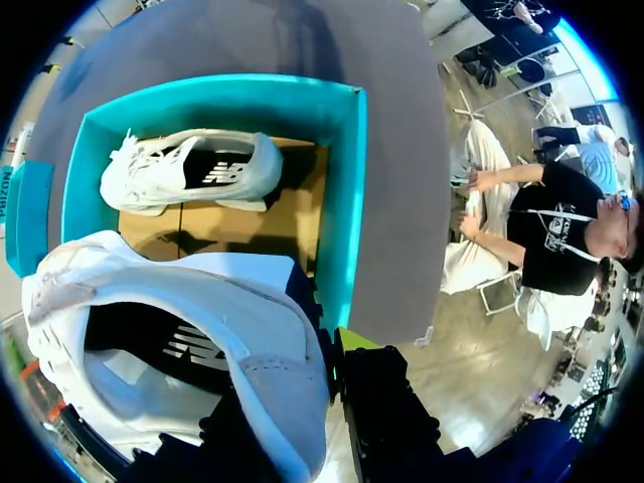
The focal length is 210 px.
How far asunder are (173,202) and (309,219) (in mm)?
183

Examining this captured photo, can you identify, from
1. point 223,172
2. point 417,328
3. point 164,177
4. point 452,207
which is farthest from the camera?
point 452,207

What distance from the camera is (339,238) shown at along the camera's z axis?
0.199 m

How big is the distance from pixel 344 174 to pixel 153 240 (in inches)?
11.71

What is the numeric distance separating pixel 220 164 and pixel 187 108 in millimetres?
89

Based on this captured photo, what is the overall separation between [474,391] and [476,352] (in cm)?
77.7

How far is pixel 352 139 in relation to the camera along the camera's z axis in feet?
0.576

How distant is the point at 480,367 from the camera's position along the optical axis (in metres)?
1.513

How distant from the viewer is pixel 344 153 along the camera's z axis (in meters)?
0.203

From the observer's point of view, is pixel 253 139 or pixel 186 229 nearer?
pixel 253 139

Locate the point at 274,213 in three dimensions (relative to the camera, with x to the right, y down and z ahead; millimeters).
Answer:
(-64, -45, 289)

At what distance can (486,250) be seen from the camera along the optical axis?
0.653 metres

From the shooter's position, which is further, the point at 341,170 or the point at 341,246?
the point at 341,170

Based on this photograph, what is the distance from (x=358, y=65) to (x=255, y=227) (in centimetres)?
35.3

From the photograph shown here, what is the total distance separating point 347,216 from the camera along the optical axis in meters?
0.180

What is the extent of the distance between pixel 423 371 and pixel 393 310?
150.3 cm

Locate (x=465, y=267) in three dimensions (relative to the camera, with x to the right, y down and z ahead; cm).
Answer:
(52.4, 7.5, 63.9)

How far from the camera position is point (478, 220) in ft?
2.516

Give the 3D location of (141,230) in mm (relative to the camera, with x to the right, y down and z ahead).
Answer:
(-288, -25, 252)

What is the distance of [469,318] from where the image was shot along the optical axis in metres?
1.374

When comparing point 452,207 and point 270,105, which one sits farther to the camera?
point 452,207

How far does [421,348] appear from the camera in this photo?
4.280 ft

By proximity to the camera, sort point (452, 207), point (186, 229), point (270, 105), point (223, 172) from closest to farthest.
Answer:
point (270, 105) < point (223, 172) < point (186, 229) < point (452, 207)
